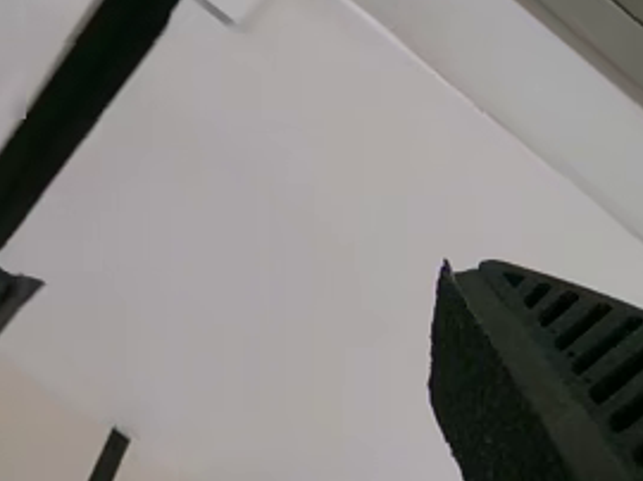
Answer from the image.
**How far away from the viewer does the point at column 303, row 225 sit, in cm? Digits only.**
60.3

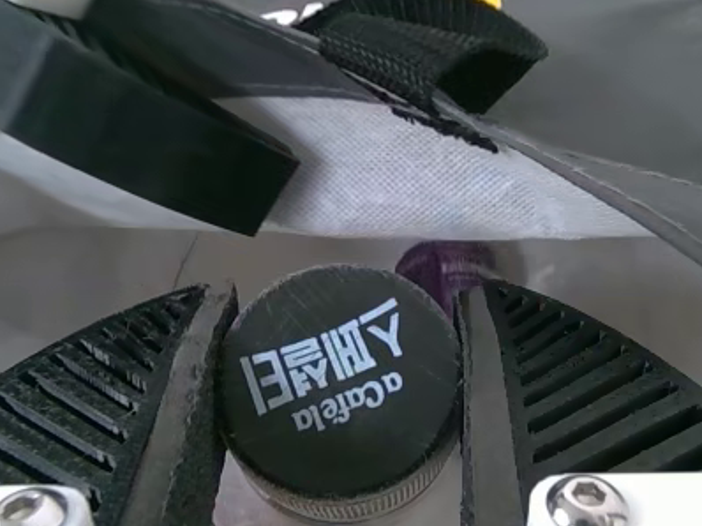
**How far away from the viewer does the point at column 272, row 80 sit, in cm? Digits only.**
16.9

